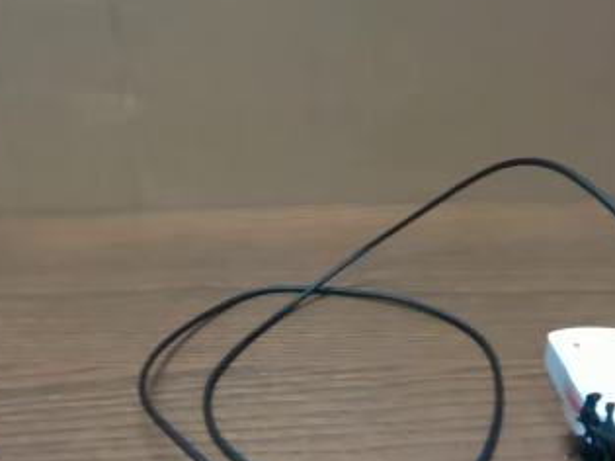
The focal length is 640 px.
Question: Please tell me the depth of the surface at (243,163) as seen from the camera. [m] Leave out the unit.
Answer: 0.628

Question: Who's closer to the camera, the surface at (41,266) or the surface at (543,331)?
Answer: surface at (543,331)

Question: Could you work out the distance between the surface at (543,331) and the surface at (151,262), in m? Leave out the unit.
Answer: 0.317

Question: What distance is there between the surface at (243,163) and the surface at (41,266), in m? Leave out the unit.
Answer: 0.212

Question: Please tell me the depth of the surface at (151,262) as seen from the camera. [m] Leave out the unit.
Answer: 0.545

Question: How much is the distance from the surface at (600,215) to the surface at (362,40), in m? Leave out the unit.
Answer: 0.273

